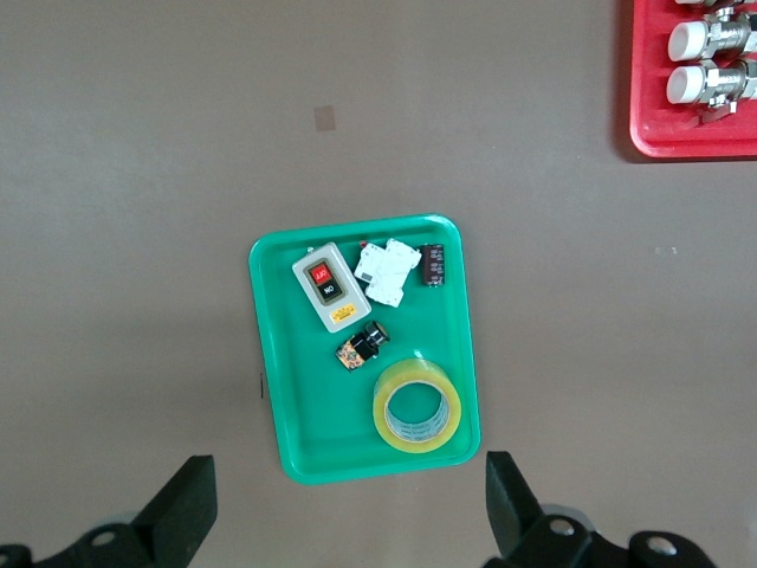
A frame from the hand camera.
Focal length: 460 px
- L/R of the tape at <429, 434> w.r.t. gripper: right
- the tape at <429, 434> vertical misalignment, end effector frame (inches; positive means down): 6
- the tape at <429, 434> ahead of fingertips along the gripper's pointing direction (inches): 16
